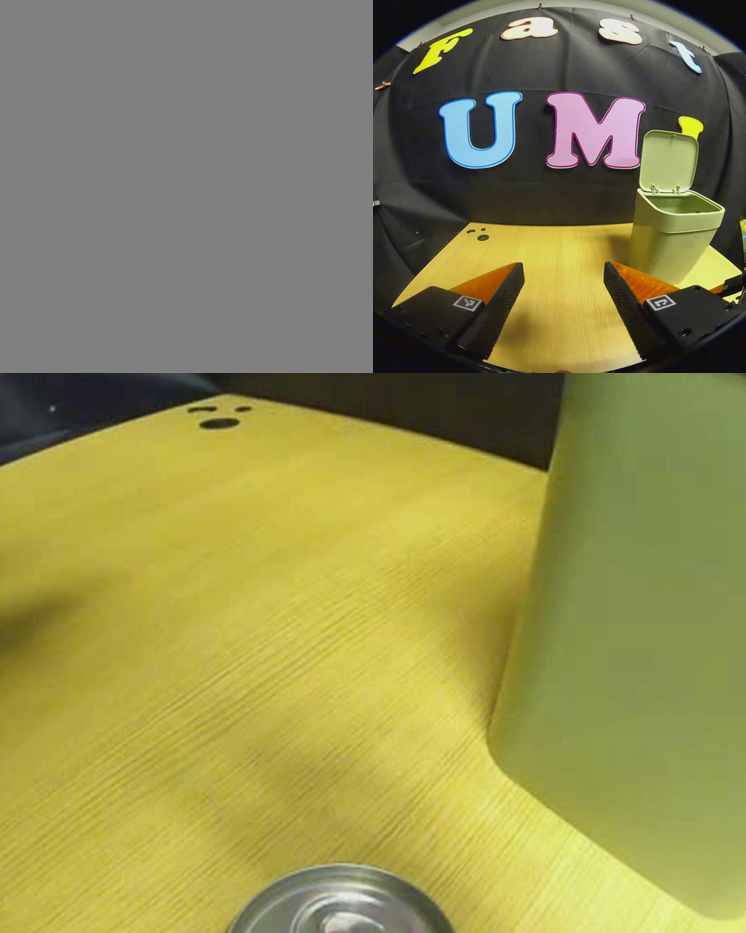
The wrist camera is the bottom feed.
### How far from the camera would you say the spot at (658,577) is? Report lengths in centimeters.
19.2

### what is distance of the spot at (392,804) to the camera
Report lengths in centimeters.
27.8

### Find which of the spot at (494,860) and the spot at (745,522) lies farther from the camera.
spot at (494,860)

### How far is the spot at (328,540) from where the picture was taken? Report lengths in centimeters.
48.2

